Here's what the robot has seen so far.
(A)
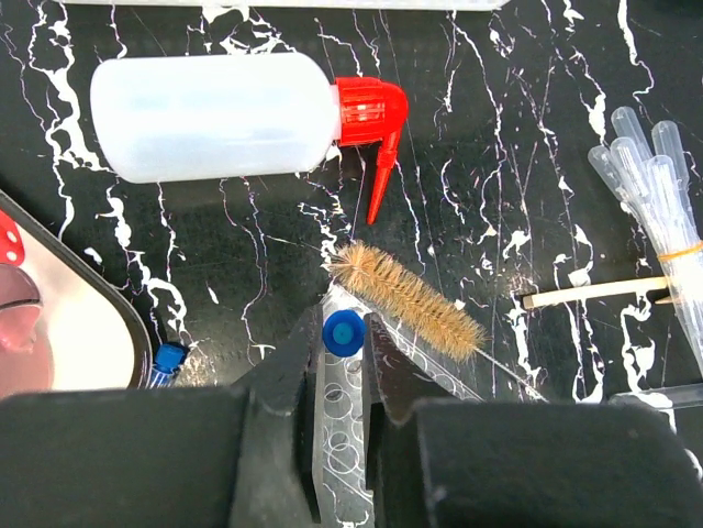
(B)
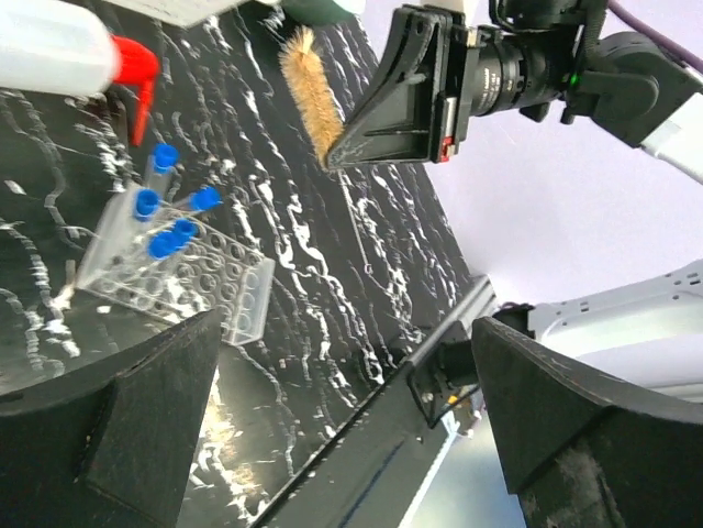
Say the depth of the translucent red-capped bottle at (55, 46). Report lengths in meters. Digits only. 0.274
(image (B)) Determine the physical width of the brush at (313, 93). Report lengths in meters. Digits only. 0.026
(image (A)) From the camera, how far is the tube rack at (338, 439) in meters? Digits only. 0.239
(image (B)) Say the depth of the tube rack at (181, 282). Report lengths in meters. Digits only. 0.345
